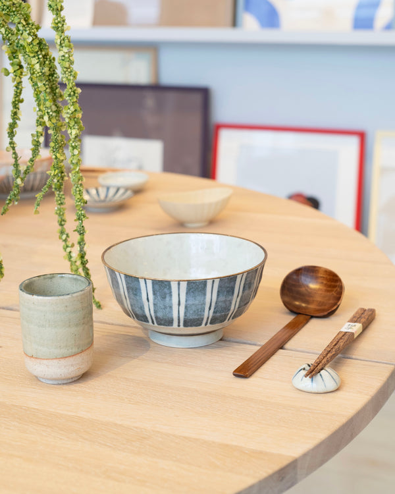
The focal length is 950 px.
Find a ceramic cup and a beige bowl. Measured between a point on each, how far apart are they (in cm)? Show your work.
Ceramic cup: pixel (57, 326), depth ≈ 78.2 cm
Beige bowl: pixel (195, 205), depth ≈ 123.8 cm
Difference in the image plane ≈ 16.5 cm
Depth difference = 123.8 - 78.2 = 45.6 cm
Distance = √(difference in the image plane² + depth difference²) = √(16.5² + 45.6²) = 48.5 cm
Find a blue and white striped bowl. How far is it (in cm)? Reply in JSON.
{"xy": [184, 282], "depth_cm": 82.1}
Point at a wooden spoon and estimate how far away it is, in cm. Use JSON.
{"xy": [303, 303], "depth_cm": 95.2}
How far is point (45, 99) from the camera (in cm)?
82.9
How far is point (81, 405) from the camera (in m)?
0.776
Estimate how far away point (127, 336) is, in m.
0.894
